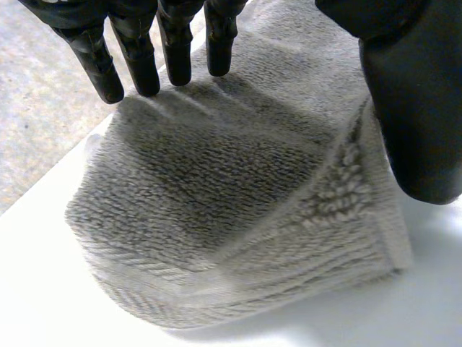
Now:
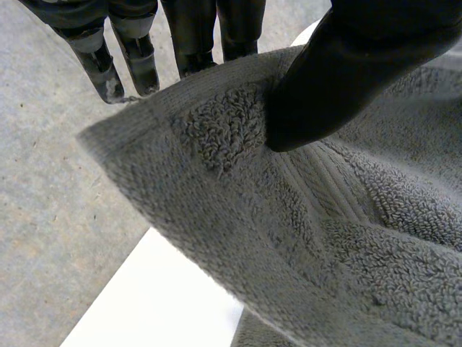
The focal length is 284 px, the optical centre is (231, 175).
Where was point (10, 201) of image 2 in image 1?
out of view
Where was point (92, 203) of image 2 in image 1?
[24, 114]
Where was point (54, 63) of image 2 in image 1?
out of view
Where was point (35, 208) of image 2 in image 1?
out of view
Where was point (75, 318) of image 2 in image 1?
[9, 203]
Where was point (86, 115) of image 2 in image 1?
[15, 29]
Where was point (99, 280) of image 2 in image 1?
[31, 179]
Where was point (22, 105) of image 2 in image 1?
out of view
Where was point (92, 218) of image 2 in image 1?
[24, 127]
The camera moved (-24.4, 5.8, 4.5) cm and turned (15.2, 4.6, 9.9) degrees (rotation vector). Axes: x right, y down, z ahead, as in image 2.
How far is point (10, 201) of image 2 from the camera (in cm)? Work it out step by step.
Match in image 1: out of view, so can't triangulate
Depth ≈ 46.3 cm
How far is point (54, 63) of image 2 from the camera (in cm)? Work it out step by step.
Match in image 1: out of view, so can't triangulate
Depth ≈ 51.5 cm
